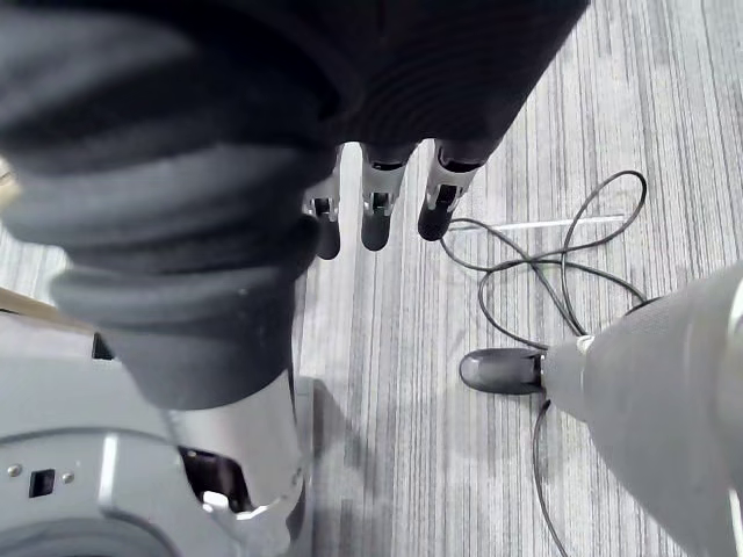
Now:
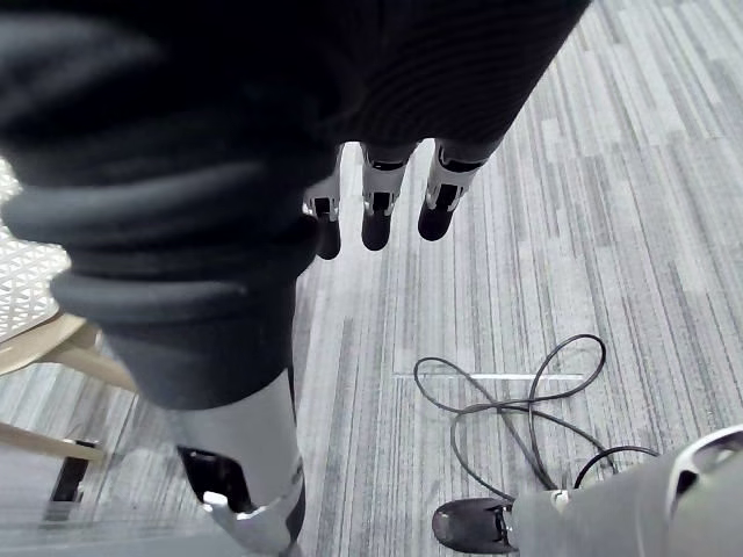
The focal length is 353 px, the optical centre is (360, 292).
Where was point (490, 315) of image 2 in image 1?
[522, 159]
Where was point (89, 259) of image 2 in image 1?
on the gripper
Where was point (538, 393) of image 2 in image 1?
[573, 242]
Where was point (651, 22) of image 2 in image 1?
out of view
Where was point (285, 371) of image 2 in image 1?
on the gripper
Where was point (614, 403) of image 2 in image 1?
[654, 242]
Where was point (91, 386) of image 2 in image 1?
hidden
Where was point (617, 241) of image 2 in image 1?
[676, 60]
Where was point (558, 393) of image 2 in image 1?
[596, 240]
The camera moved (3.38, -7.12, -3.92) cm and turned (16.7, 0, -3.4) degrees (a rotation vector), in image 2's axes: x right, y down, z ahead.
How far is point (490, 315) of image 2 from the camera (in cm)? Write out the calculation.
Match in image 1: (522, 159)
Lens distortion: small
Without the rotation = (522, 159) rotated by (-16.7, 0, 3.4) degrees = (517, 277)
Disparity in y = 277 - 315 = -38 px
Pixels from centre = 277 - 292 = -15 px
Depth = (focal length · move down - pixels from centre · move ahead) / disparity = (353 · (-7.12) - (-15) · (-3.92)) / (-38) = (-2513.36 - 58.8) / (-38) = -2572.16 / (-38) = 67.7 cm
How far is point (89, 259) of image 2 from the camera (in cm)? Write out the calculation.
Match in image 1: it moves with the camera, so can't triangulate
Estimated depth ≈ 4.8 cm
